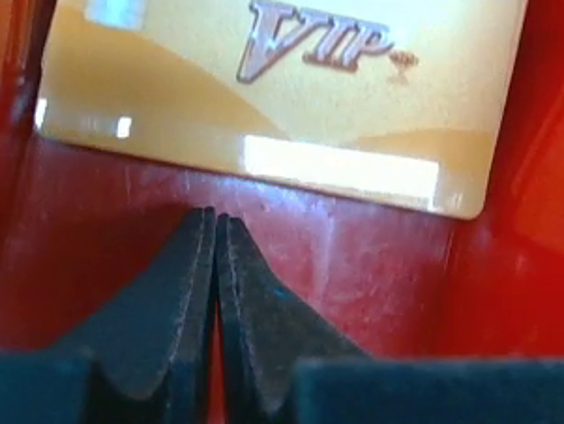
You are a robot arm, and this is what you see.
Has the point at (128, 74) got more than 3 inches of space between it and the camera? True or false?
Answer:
True.
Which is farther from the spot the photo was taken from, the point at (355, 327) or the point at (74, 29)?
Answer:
point at (355, 327)
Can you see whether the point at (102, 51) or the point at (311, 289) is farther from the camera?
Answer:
point at (311, 289)
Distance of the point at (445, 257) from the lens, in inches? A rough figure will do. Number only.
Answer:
6
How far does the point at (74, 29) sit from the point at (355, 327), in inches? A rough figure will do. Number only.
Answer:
3
